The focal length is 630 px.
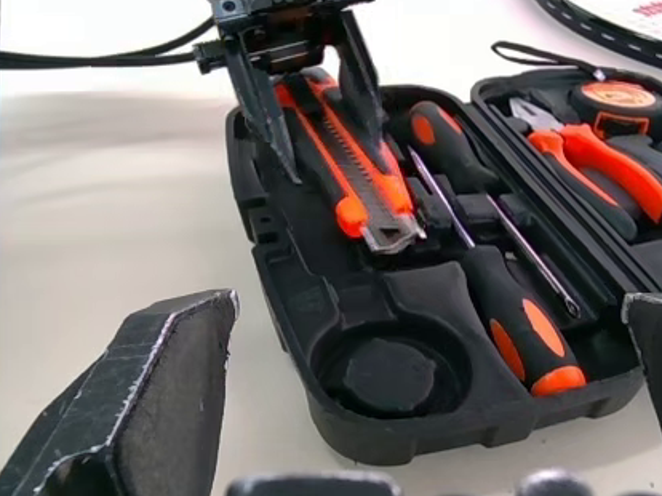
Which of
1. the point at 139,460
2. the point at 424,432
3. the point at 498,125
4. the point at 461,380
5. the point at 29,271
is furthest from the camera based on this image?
the point at 498,125

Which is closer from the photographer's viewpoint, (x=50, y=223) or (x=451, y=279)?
(x=451, y=279)

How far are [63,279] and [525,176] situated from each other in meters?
0.219

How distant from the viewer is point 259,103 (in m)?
0.292

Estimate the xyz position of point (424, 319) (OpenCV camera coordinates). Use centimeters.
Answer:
(3.6, 2.7, 23.9)

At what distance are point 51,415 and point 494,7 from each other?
24.90 inches

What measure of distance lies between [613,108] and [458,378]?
0.232 m

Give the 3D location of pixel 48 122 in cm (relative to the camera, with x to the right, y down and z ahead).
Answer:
(-16.7, -7.4, 40.0)

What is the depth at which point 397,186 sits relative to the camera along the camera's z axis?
275mm

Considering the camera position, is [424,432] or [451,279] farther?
[451,279]

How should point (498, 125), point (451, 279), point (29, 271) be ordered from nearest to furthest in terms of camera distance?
point (451, 279) < point (29, 271) < point (498, 125)

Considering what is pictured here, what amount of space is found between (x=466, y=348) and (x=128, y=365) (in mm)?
174

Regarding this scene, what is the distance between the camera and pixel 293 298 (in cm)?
24.5

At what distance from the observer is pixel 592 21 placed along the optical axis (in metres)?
0.544

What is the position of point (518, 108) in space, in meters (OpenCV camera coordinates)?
(0.114, -0.085, 0.382)

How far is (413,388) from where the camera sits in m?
0.218

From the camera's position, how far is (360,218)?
263 millimetres

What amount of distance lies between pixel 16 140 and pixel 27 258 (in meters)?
0.114

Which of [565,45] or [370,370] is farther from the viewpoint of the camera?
[565,45]

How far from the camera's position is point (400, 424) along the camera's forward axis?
19.5cm

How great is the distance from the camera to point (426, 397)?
0.705 ft

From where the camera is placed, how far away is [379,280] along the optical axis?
0.855 ft

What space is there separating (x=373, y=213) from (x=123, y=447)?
0.695 ft
